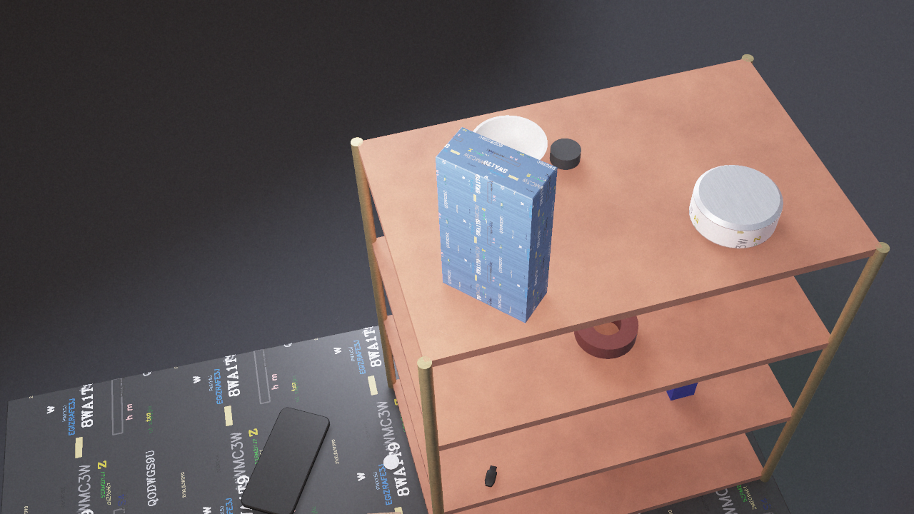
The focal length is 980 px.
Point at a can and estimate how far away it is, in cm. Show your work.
Location: (735, 206)
Edge pixels: (693, 192), (778, 220)
Span in the image = √((778 - 693)² + (220 - 192)²) = 89 px
Actual span ≈ 8.3 cm
Depth = focal length · actual span / span in the image = 980 · 8.3 / 89 = 91.4 cm
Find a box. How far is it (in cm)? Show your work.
Location: (495, 222)
Edge pixels: (439, 220), (551, 230)
Span in the image = √((551 - 439)² + (230 - 220)²) = 112 px
Actual span ≈ 9.9 cm
Depth = focal length · actual span / span in the image = 980 · 9.9 / 112 = 86.6 cm
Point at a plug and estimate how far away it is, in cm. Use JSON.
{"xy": [490, 476], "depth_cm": 115.4}
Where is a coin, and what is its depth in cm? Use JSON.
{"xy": [390, 462], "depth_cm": 136.4}
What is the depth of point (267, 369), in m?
1.465
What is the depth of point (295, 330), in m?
2.488
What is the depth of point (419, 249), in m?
0.952
